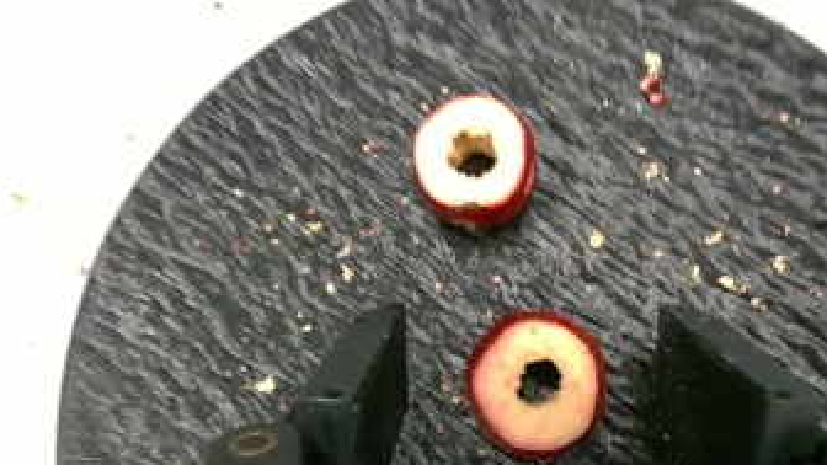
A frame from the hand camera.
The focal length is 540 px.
Where should a highlight box go to cover the round black plate at [222, 301], right or left? -> left
For someone facing the lens head-on, which arm, right or left, would have to reach across their body to touch the round black plate at [222, 301]? -> left
